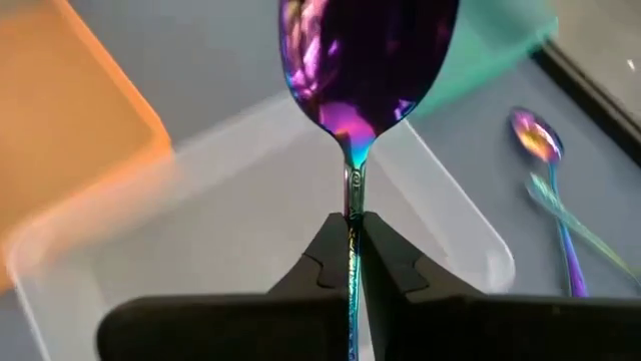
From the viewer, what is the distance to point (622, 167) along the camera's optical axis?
319 mm

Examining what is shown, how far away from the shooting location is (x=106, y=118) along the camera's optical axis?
28.9 centimetres

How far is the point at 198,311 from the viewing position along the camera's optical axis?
0.036 meters

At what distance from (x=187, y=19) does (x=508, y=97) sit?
0.346 meters

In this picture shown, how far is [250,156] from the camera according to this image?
0.290m

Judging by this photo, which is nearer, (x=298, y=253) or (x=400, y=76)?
(x=400, y=76)

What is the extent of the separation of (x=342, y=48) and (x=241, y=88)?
0.248 m

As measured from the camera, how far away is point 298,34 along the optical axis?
87 mm

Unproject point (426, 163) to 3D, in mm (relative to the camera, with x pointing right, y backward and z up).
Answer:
(98, -302, 16)

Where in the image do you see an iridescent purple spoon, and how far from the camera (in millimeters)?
[353,60], 88 millimeters

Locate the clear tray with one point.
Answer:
[251, 221]

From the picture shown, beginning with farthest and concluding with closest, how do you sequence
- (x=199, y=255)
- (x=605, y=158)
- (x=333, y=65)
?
(x=605, y=158)
(x=199, y=255)
(x=333, y=65)

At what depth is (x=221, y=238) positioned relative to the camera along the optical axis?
10.32 inches

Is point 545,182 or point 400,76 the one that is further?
point 545,182

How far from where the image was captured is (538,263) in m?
0.276

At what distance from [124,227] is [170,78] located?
0.146m

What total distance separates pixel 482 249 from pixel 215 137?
250 mm

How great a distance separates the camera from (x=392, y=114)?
0.094 meters

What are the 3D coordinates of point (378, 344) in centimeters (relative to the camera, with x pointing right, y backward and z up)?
(1.5, -8.2, -4.1)
